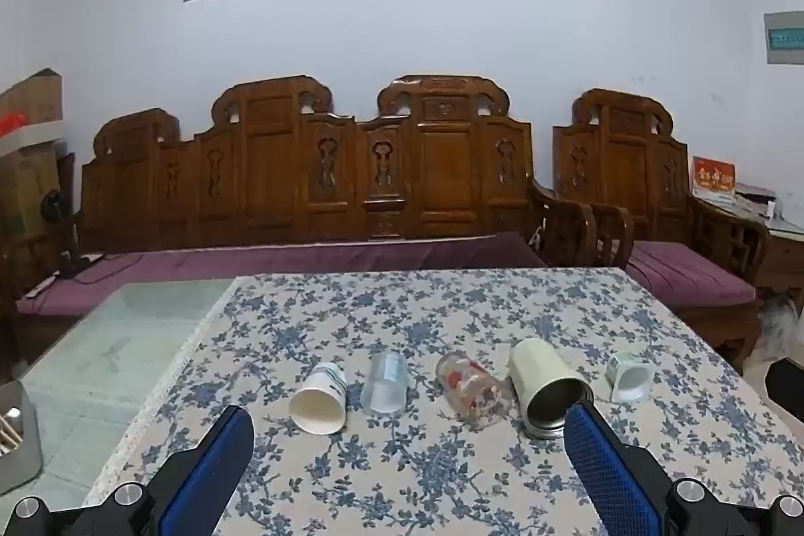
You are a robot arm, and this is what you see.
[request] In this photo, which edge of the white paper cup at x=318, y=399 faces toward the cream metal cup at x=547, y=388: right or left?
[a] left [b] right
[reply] [b] right
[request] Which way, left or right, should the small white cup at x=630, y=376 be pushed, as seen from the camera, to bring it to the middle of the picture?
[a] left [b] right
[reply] [a] left
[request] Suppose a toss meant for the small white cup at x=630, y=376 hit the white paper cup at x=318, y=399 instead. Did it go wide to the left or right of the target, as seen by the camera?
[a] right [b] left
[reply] [b] left
